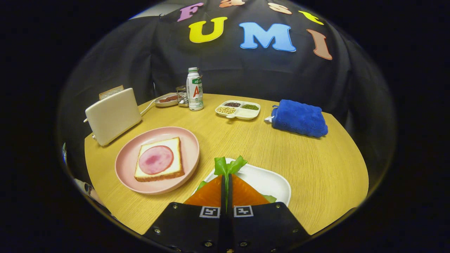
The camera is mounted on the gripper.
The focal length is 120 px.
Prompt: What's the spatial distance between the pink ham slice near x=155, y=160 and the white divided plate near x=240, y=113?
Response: 31.1cm

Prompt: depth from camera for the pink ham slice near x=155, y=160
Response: 18.8cm

